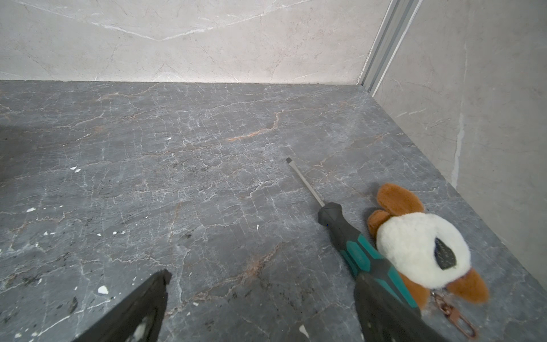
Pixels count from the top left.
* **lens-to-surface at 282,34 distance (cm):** 38.9
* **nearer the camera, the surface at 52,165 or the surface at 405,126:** surface at 52,165
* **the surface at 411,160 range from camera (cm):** 28.9
